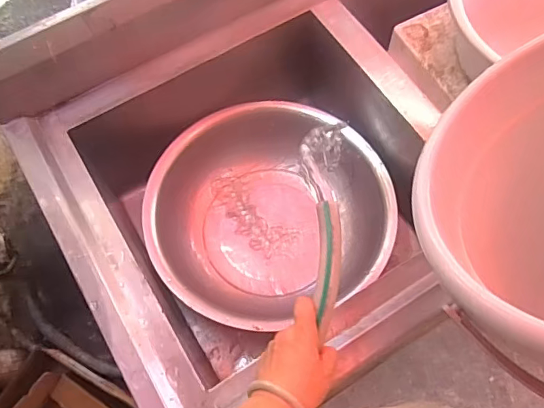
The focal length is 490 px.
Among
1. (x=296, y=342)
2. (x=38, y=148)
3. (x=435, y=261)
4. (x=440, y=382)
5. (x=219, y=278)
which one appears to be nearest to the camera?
(x=435, y=261)

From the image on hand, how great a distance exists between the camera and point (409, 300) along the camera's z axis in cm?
57.3

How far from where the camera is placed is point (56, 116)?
0.730 meters

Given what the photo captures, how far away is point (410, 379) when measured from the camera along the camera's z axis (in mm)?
1145

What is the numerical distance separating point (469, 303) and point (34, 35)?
613mm

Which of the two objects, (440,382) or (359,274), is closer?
(359,274)

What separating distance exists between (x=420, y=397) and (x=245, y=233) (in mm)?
633

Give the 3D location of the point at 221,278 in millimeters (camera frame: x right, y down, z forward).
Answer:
(-85, 127, 828)

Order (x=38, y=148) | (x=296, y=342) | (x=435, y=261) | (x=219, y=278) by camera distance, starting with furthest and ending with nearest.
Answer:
1. (x=219, y=278)
2. (x=38, y=148)
3. (x=296, y=342)
4. (x=435, y=261)

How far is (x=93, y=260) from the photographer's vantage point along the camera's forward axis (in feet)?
2.040

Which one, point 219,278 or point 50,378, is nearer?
point 219,278

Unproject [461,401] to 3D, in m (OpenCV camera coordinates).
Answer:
(0.452, 0.473, 1.137)

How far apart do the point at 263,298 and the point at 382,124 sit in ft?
1.135

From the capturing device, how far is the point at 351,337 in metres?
0.565

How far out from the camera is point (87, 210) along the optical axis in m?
0.656

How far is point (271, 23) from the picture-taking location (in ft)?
2.641

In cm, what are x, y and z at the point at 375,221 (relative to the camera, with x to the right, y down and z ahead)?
(17.3, 3.0, 80.4)

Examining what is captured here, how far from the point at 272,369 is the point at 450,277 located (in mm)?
188

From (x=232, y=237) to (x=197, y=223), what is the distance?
0.222 ft

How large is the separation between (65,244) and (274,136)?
41.2 centimetres

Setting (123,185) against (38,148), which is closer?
(38,148)

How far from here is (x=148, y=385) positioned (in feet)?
1.837

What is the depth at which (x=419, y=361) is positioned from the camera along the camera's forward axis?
1159 millimetres
